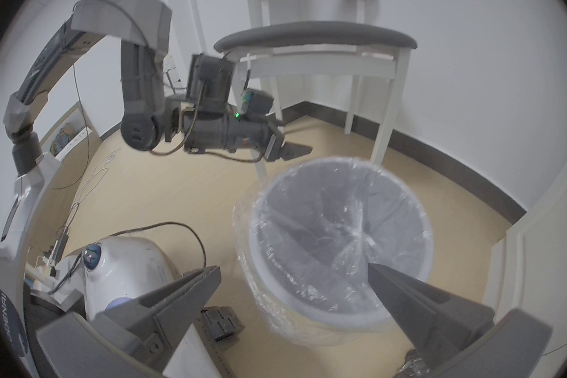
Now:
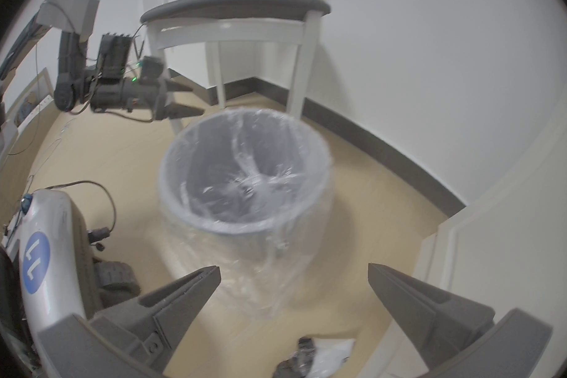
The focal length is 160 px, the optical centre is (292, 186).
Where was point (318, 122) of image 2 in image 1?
hidden
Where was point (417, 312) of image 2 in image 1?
on the gripper
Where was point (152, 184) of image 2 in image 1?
[231, 218]
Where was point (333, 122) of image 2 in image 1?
[396, 140]
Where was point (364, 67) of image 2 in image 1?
[424, 85]
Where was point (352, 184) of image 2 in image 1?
[427, 201]
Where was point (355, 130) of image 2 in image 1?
[418, 147]
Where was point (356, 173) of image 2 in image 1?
[428, 190]
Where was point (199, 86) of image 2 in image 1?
hidden
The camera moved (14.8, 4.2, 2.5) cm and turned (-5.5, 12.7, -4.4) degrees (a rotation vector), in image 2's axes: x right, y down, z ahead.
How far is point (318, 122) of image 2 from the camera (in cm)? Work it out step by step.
In image 1: hidden, so can't triangulate
Depth ≈ 70.0 cm
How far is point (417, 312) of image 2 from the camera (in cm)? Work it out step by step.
In image 1: it moves with the camera, so can't triangulate
Depth ≈ 4.5 cm
